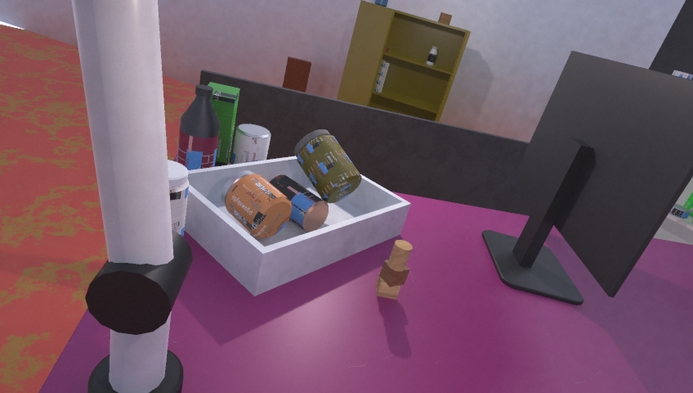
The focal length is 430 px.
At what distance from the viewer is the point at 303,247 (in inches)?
25.67

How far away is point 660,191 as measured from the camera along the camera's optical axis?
593 millimetres

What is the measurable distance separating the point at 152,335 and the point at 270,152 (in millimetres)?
997

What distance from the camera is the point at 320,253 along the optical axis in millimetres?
697

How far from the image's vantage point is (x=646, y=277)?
40.13 inches

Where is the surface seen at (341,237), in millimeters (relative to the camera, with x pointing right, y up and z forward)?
(-9, -70, 723)

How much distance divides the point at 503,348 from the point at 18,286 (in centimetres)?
162.6

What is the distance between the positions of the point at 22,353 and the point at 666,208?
1.63 meters

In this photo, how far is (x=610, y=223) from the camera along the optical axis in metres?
0.68

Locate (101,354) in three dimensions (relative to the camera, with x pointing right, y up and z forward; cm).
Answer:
(-27.0, -17.4, 47.0)

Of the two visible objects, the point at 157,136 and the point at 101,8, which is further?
the point at 157,136

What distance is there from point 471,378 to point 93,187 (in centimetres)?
217.5

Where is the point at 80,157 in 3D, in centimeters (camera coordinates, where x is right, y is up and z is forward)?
(-150.3, 21.9, 241.1)

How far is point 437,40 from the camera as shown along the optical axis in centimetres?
256.2

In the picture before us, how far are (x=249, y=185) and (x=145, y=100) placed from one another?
0.41m

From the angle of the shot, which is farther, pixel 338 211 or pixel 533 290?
pixel 338 211

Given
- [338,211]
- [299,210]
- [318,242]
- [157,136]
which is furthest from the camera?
[338,211]

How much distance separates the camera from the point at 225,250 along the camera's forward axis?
2.120ft

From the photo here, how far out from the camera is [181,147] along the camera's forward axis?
0.78 m

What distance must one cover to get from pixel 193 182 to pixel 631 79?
2.544 ft

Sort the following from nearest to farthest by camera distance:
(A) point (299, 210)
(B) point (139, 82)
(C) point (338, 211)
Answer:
(B) point (139, 82)
(A) point (299, 210)
(C) point (338, 211)

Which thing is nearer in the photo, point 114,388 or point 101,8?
point 101,8

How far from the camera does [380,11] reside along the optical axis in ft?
7.43
